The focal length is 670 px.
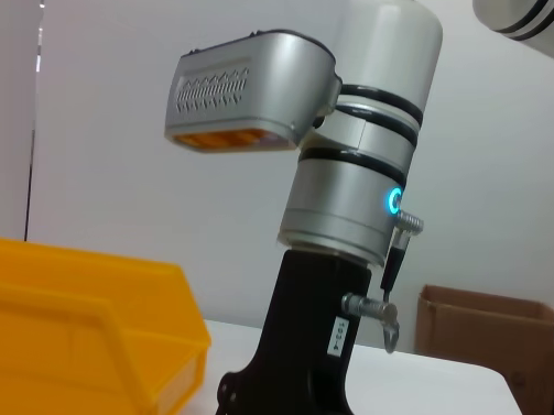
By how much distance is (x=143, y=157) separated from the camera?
33.70 inches

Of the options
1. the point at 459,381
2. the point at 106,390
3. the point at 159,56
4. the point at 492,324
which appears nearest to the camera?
the point at 106,390

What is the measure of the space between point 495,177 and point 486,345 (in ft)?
2.23

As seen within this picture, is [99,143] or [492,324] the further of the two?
[492,324]

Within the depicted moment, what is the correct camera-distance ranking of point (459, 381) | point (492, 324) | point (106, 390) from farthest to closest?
point (492, 324) > point (459, 381) > point (106, 390)

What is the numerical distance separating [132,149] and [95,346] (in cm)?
45.8

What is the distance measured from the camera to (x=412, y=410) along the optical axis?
2.069 ft

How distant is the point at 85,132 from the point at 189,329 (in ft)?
1.31

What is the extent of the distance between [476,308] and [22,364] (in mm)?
2557

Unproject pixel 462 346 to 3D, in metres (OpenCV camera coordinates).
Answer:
(0.717, 0.539, 2.620)

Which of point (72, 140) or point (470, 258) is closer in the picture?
point (72, 140)

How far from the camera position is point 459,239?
2818mm

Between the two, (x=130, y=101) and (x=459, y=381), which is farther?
(x=130, y=101)

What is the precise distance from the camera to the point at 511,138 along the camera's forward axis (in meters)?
2.73

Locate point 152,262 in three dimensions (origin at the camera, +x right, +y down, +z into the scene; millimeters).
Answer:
(-105, 47, 567)

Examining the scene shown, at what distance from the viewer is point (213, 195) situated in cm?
85.3

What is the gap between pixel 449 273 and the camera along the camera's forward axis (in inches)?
111.90

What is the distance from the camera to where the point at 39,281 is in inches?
22.74

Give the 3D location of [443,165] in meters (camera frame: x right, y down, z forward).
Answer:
(0.682, -0.172, 2.769)

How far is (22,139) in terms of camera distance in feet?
2.76

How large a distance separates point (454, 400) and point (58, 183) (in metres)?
0.55

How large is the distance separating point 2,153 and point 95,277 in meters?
0.31

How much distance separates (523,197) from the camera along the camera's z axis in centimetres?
276.9
